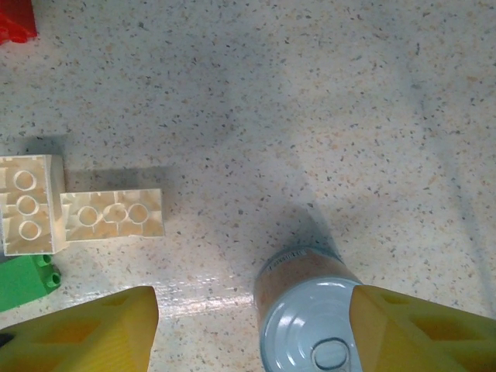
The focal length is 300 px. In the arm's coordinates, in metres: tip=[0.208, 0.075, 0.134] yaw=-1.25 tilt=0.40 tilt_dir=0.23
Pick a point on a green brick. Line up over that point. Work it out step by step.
Green brick: at (28, 277)
Where the gripper would land: (246, 226)
Gap right in the image ≈ -0.148 m
Gap up in the image ≈ -0.029 m
Image right, in the arm's axes = (cos(yaw), sin(yaw)) = (cos(-1.25), sin(-1.25)) = (0.315, -0.949)
Image up, in the arm's axes = (-sin(yaw), cos(yaw)) = (0.949, 0.315)
Move = gap right × image right + gap up × image up = -0.148 × (0.315, -0.949) + (-0.029) × (0.949, 0.315) = (-0.074, 0.131) m
Target = tip + move = (0.208, 0.075) + (-0.074, 0.131) = (0.134, 0.206) m
Distance to move = √((-0.074)² + 0.131²) = 0.150 m
Lined up before the move (within 0.02 m)? 0.150 ≥ 0.02, so no
